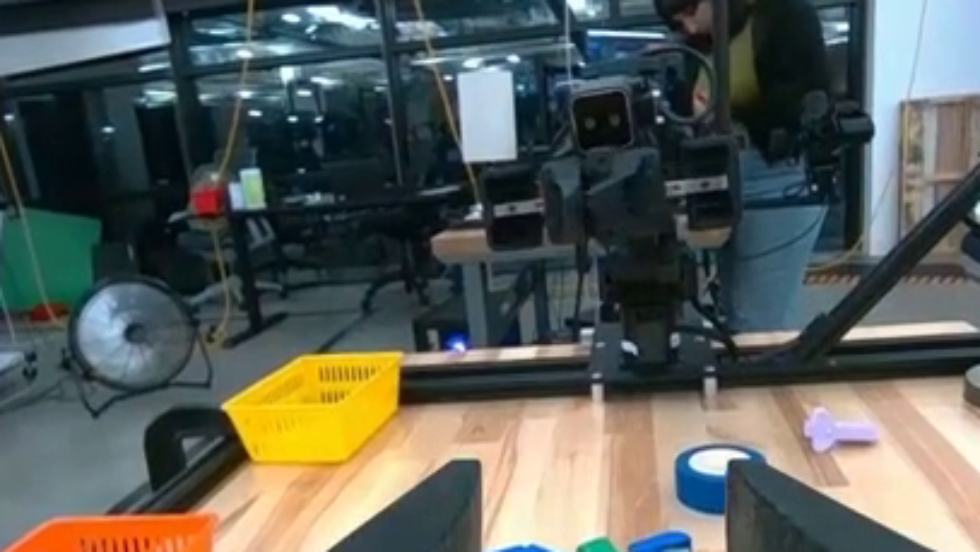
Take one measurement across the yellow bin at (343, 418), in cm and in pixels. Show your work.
Actual size: about 15.7 cm
Edges: (227, 412), (398, 405)
Size in the image = sqrt((398 - 227)^2 + (412 - 405)^2) = 171 px
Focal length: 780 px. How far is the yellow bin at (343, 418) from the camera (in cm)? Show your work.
Distance from the camera = focal length * actual size / size in the image = 780 * 15.7 / 171 = 71.6 cm
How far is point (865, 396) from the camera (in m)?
0.695
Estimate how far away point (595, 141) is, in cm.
57.1
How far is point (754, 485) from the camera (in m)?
0.096
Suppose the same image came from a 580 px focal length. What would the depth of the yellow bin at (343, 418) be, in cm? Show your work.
Distance from the camera = focal length * actual size / size in the image = 580 * 15.7 / 171 = 53.3 cm
